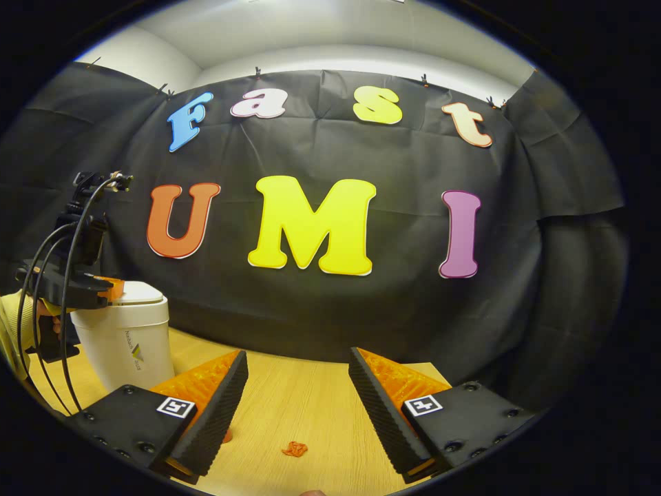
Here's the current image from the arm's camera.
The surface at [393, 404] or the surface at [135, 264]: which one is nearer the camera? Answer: the surface at [393, 404]
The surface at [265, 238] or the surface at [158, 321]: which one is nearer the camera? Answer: the surface at [158, 321]
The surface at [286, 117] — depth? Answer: ~71.6 centimeters
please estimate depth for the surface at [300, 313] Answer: ~62.6 centimeters
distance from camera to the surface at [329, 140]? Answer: ~69.5 centimeters
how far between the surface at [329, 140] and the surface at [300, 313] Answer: ~66.3 centimeters
